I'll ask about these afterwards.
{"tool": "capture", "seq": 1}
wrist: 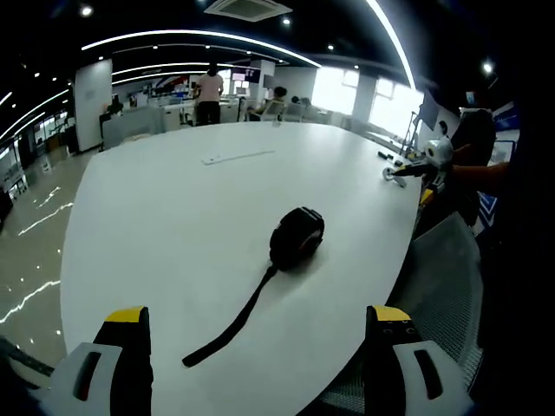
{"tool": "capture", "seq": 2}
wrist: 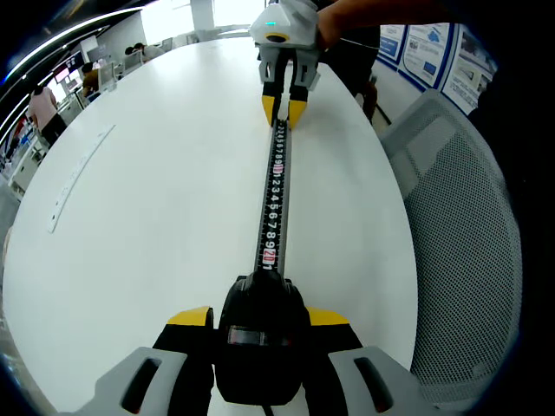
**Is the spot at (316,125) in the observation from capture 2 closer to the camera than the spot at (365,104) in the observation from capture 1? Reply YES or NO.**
YES

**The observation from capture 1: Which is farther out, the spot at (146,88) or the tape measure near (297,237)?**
The spot at (146,88)

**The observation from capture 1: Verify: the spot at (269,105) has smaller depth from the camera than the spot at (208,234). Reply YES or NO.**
NO

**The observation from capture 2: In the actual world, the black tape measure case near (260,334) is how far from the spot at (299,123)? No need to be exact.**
Approx. 1 ft

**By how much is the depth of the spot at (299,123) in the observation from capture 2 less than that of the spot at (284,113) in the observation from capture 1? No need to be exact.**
10 ft

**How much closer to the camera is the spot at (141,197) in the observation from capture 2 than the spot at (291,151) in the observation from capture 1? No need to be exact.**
2 ft

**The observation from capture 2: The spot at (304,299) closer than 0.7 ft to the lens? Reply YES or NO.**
YES

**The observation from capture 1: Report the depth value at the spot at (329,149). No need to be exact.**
Approx. 3 ft

